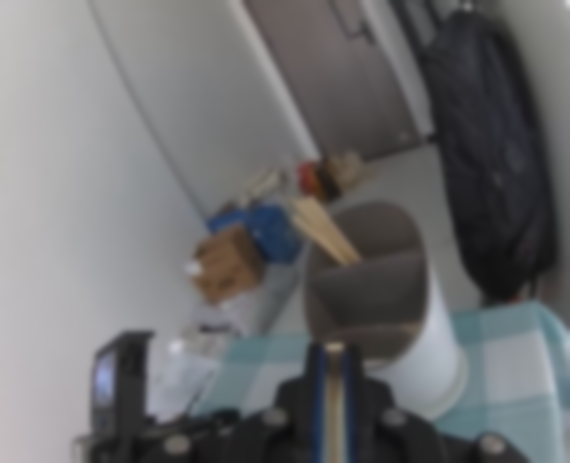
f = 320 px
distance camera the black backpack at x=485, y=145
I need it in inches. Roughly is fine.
approximately 13 inches

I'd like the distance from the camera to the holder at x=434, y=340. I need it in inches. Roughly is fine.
approximately 8 inches

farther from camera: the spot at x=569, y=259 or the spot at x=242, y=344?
the spot at x=242, y=344

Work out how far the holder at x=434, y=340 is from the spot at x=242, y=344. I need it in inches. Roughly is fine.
approximately 13 inches

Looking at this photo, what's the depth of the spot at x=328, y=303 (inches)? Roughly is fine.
approximately 11 inches

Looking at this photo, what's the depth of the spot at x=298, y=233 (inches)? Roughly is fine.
approximately 66 inches

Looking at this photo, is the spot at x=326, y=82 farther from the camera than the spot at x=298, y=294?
yes

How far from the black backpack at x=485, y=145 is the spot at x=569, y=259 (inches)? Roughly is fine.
approximately 8 inches

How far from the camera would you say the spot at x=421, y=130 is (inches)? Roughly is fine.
approximately 87 inches

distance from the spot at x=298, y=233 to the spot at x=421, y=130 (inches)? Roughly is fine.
approximately 54 inches

